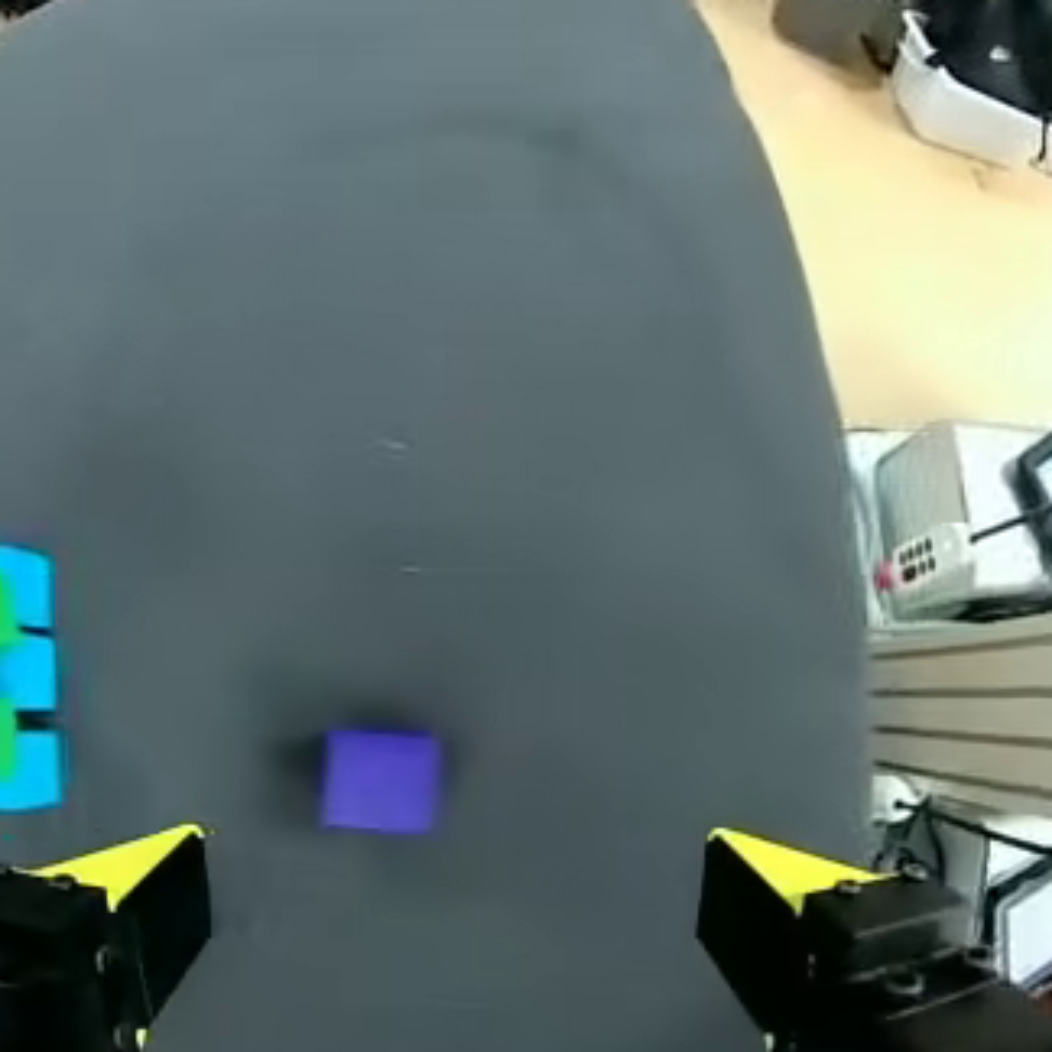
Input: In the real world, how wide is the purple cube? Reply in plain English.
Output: Approximately 3.6 cm.
